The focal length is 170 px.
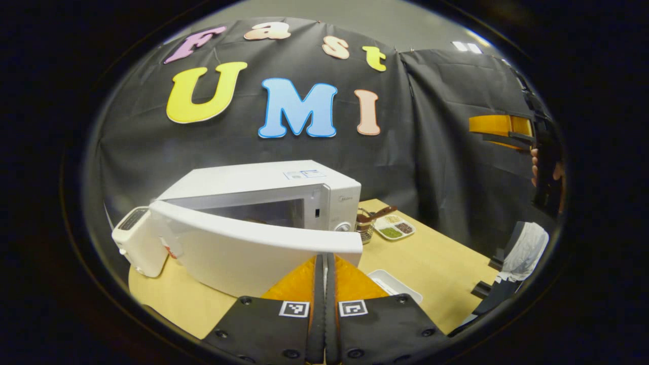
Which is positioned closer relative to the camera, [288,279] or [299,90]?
[288,279]

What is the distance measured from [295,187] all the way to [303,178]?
5.5 cm

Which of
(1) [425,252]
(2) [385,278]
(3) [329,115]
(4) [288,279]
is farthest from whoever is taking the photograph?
(3) [329,115]

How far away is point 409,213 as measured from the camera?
0.968m

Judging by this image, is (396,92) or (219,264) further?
(396,92)

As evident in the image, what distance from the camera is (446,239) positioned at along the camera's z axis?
50.9 centimetres

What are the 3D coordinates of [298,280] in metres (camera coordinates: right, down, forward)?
(-0.018, 0.075, 0.094)

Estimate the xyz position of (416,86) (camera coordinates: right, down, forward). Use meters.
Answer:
(0.654, -0.793, 0.793)

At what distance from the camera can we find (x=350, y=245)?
0.472 ft

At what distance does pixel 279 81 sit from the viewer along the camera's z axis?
551mm

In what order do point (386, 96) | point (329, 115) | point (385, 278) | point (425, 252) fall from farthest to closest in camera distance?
1. point (386, 96)
2. point (329, 115)
3. point (425, 252)
4. point (385, 278)

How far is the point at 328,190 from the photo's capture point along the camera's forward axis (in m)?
0.320

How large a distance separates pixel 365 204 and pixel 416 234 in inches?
13.33

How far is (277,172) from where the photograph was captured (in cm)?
40.7

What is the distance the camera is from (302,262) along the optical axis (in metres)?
0.142

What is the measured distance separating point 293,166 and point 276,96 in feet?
1.287

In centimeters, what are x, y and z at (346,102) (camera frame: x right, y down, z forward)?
(11.6, -49.8, 73.7)

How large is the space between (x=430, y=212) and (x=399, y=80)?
104.6cm

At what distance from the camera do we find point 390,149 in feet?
3.060

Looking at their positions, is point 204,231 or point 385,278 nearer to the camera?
point 204,231

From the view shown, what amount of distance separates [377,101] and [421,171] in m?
0.569

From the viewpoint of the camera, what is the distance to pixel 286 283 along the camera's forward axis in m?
0.089

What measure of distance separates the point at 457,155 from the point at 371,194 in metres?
0.610
